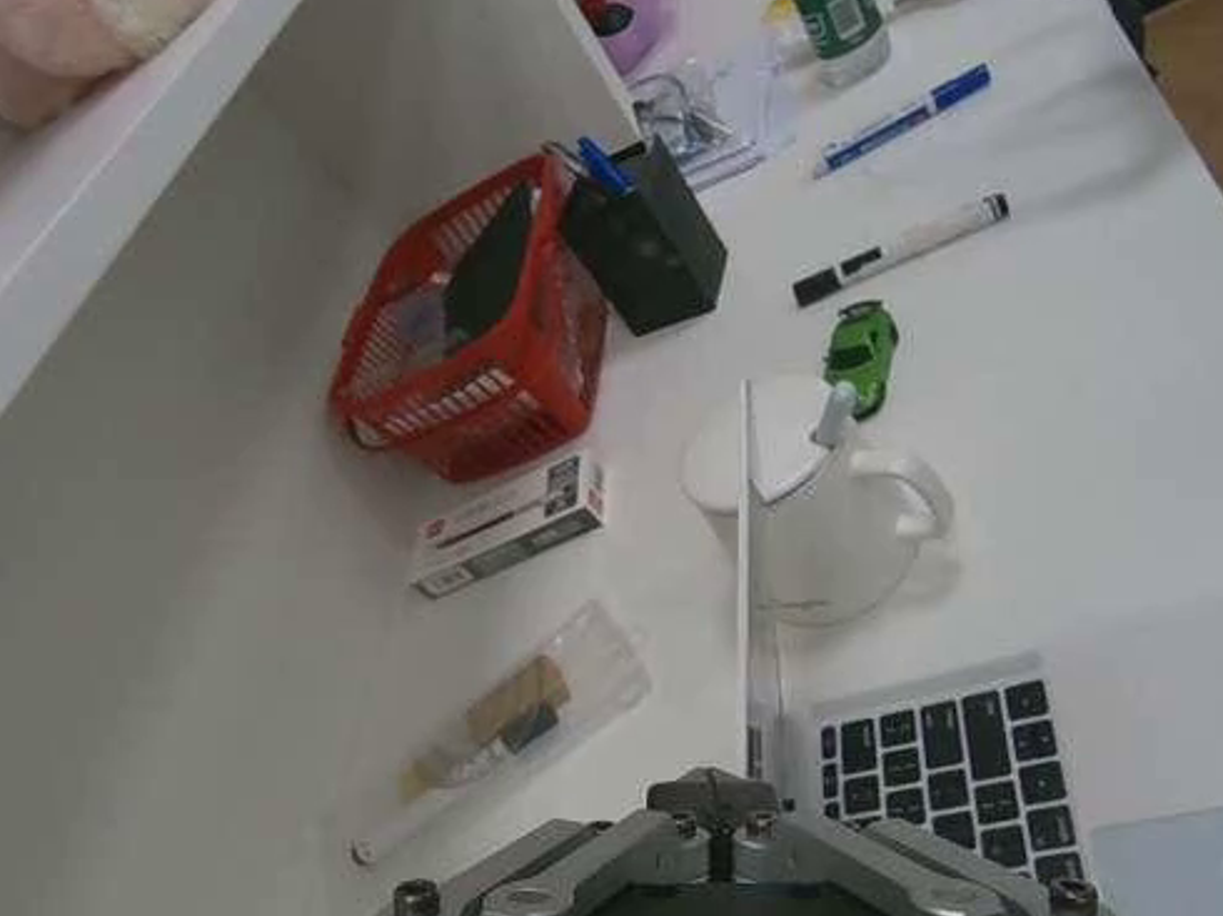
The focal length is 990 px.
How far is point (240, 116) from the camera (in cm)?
74.0
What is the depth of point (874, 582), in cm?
48.0
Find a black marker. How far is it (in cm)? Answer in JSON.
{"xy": [904, 248], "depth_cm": 63.5}
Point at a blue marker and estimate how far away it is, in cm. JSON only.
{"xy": [904, 116], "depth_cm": 73.1}
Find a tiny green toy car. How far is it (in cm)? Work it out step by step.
Pixel: (864, 350)
Opposite edges: (828, 351), (891, 365)
Size in pixels = √((891 - 828)² + (365 - 351)²) = 65 px
True size ≈ 3.9 cm
Depth = focal length · true size / size in pixels = 990 · 3.9 / 65 = 59.4 cm
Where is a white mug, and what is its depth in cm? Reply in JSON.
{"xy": [832, 510], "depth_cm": 44.7}
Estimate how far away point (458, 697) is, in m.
0.625
